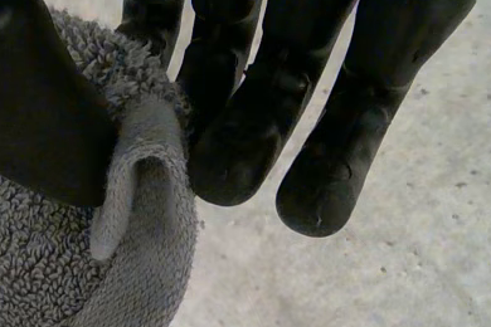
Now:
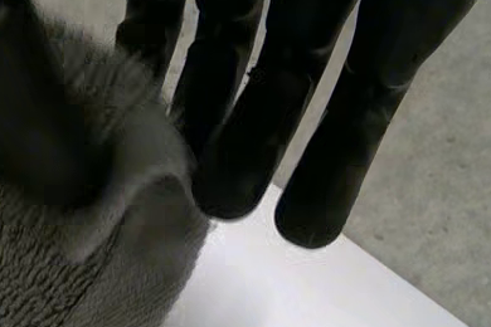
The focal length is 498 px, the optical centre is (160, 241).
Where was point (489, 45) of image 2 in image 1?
out of view
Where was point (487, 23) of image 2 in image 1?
out of view
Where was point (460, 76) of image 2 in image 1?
out of view
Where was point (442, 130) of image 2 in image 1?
out of view
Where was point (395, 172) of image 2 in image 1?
out of view
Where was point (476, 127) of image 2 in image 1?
out of view
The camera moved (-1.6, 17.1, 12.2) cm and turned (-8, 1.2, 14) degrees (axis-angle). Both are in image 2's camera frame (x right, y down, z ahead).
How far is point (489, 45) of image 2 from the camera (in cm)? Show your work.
Same point in image 1: out of view, so can't triangulate
Depth by eye ≈ 40.0 cm
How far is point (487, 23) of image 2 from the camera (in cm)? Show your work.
Same point in image 1: out of view, so can't triangulate
Depth by eye ≈ 39.6 cm
